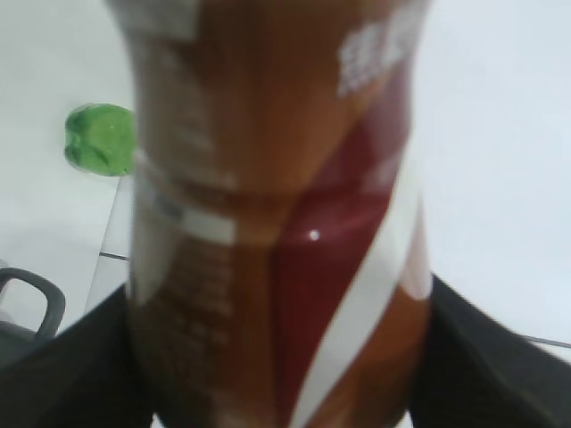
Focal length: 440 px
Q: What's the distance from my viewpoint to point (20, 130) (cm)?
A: 34cm
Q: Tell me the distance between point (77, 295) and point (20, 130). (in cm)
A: 17cm
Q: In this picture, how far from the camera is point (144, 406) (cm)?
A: 9cm
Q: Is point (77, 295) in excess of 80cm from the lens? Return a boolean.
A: false
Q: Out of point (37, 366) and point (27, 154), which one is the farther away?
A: point (27, 154)
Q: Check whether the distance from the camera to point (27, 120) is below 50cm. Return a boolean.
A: true
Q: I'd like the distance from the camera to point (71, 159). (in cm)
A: 39cm
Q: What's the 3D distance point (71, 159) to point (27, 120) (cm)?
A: 5cm
